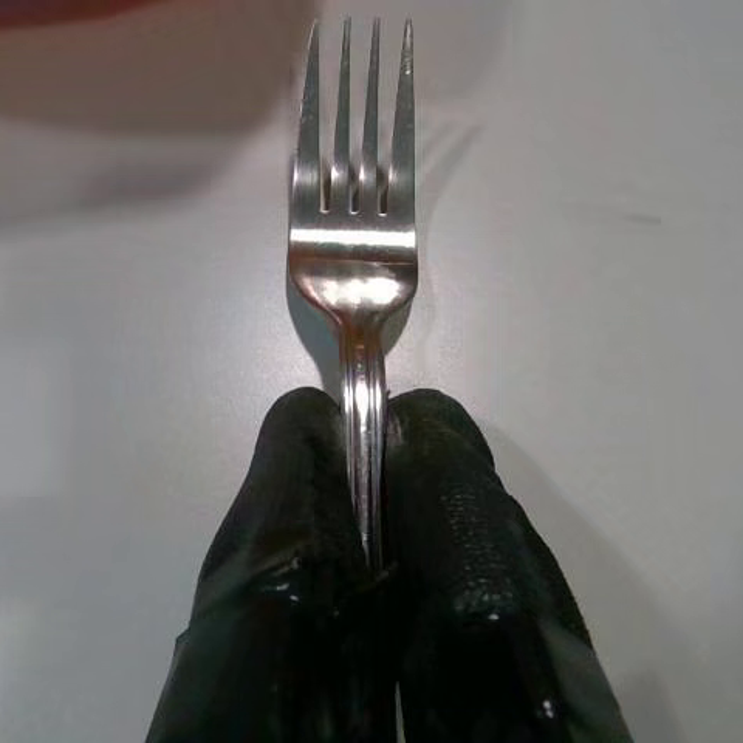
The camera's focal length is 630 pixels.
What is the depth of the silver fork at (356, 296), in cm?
11.1
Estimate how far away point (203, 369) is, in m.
0.11
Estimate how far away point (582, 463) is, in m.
0.11
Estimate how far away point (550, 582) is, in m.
0.06
